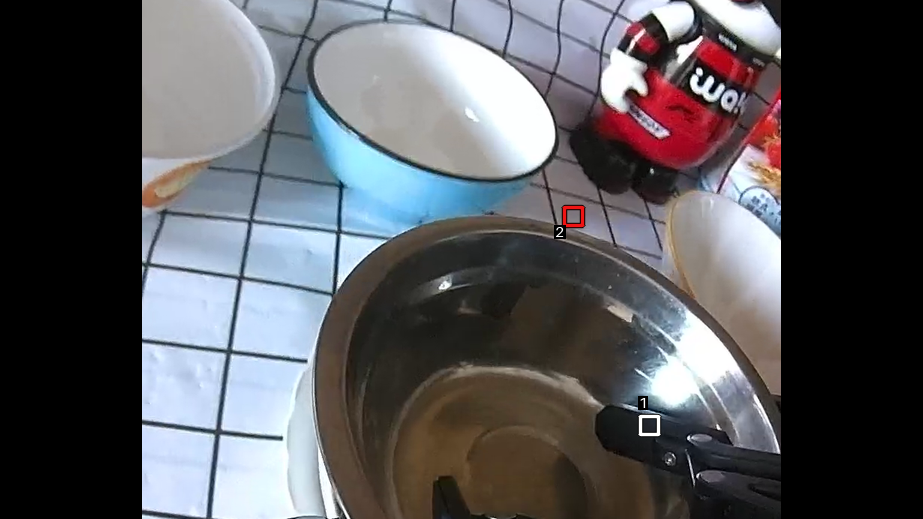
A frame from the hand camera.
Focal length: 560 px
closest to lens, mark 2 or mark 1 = mark 1
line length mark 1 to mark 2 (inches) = 9
